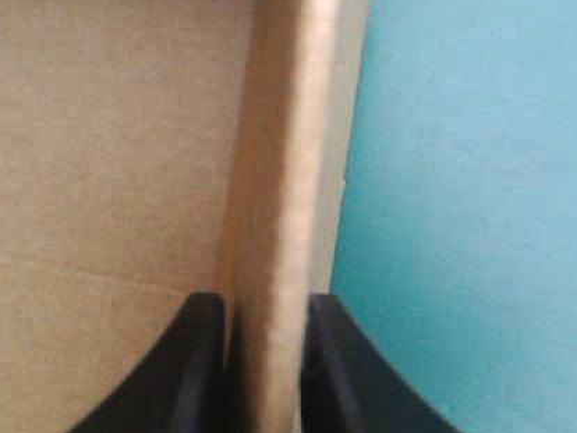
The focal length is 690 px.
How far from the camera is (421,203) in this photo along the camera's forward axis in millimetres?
201

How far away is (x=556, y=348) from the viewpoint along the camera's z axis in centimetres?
19.7

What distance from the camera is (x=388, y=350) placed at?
20.2cm

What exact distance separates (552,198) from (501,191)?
1.4 cm

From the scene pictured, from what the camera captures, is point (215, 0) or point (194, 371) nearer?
point (194, 371)

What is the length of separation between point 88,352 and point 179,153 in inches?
2.51

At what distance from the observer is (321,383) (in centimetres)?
10.0

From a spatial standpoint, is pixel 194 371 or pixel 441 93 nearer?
pixel 194 371

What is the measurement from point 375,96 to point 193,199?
0.062 m

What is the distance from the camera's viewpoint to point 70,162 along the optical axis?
19.9cm

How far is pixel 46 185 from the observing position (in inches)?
7.88

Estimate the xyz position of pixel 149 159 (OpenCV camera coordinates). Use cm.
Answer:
(-4.0, -1.6, 19.7)

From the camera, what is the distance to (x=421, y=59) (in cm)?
20.2

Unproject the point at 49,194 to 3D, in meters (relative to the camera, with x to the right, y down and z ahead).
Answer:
(-0.070, -0.007, 0.200)

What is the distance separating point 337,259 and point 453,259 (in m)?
0.033

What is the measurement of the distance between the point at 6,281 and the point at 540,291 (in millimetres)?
153

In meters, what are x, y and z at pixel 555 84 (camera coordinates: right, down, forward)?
(0.075, -0.038, 0.198)

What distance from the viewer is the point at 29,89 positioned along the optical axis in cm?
19.8

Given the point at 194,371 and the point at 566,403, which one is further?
the point at 566,403

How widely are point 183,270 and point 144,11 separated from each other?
7.5cm

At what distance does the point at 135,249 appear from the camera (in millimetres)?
199
